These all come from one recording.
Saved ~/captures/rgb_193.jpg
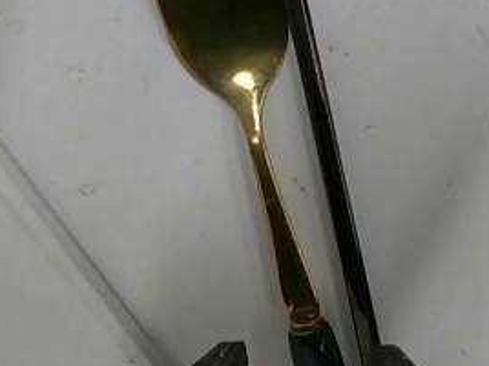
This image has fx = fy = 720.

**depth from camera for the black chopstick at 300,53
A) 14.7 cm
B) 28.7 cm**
A

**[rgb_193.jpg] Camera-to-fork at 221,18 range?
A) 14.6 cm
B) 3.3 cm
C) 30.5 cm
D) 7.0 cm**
A

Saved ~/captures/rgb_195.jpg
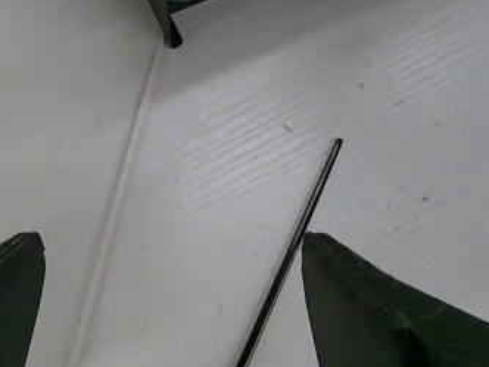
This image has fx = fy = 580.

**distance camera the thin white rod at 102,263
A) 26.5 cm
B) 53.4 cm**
A

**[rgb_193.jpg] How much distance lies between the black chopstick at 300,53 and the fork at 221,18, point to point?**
1.7 cm

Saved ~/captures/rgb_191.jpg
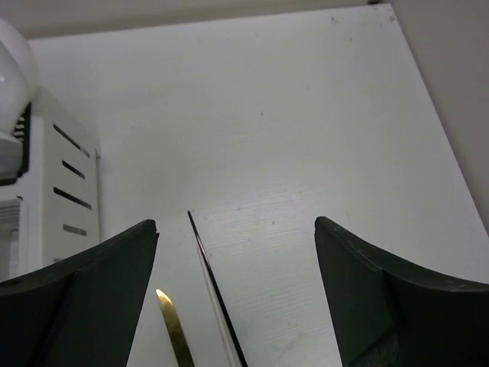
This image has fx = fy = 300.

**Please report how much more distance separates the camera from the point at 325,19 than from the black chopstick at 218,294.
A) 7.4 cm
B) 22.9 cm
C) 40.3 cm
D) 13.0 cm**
D

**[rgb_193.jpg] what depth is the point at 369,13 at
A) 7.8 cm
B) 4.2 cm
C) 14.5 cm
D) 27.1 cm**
C

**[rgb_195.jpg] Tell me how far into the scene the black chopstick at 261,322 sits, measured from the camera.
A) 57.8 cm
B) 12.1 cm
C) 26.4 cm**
C

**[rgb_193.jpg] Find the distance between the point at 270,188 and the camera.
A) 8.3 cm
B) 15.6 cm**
B

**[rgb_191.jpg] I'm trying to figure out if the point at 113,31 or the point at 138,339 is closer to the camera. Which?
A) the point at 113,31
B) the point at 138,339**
B

